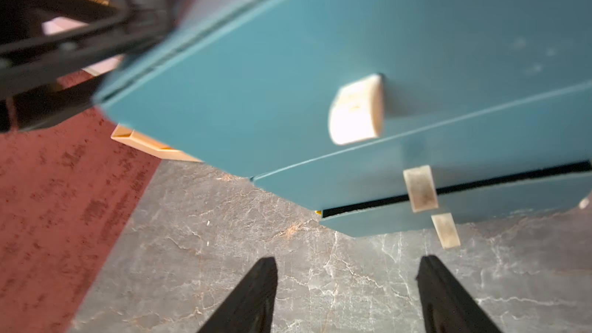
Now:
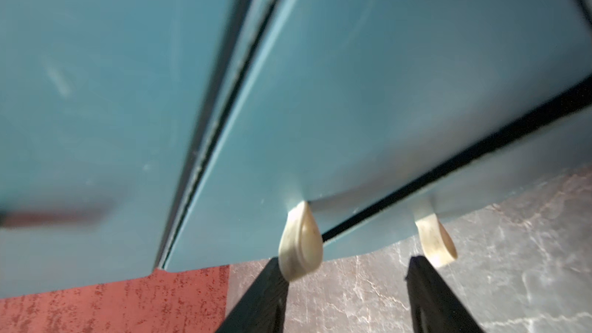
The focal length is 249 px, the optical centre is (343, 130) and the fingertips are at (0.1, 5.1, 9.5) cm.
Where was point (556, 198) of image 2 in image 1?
[513, 228]
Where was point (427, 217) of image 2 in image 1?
[444, 214]
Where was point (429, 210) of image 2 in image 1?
[448, 210]
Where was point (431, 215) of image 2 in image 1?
[448, 213]
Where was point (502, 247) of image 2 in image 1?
[471, 251]
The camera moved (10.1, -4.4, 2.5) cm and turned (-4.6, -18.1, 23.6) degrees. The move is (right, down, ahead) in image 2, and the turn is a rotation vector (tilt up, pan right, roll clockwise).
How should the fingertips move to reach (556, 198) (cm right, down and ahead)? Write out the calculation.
Match in image 1: (513, 228)
Lens distortion: small
Corrected for the turn = (513, 228) rotated by (4.6, 18.1, -23.6) degrees = (694, 116)
Disparity in x = 694 − 556 = 138 px
Pixels from centre = 694 − 343 = 351 px
Depth = (focal length × move right − pixels from centre × move ahead) ÷ disparity = (249 × 10.1 − 351 × 2.5) ÷ 138 = (2514.9 − 877.5) ÷ 138 = 1637.4 ÷ 138 = 11.9 cm
Right of the camera ≈ 10.2 cm
Down from the camera ≈ 3.0 cm
Offset = (right, down, depth) − fingertips = (10.2, 3.0, 11.9) − (0.1, 5.1, 9.5) = (10.1, -2.1, 2.4) cm
Between the fingers? no
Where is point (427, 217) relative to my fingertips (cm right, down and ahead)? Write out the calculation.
Match in image 1: (444, 214)
Lens distortion: small
Corrected for the turn = (444, 214) rotated by (4.6, 18.1, -23.6) degrees = (577, 134)
Disparity in x = 577 − 427 = 150 px
Pixels from centre = 577 − 343 = 234 px
Depth = (focal length × move right − pixels from centre × move ahead) ÷ disparity = (249 × 10.1 − 234 × 2.5) ÷ 150 = (2514.9 − 585) ÷ 150 = 1929.9 ÷ 150 = 12.9 cm
Right of the camera ≈ 4.3 cm
Down from the camera ≈ 4.2 cm
Offset = (right, down, depth) − fingertips = (4.3, 4.2, 12.9) − (0.1, 5.1, 9.5) = (4.2, -0.9, 3.4) cm
Between the fingers? no
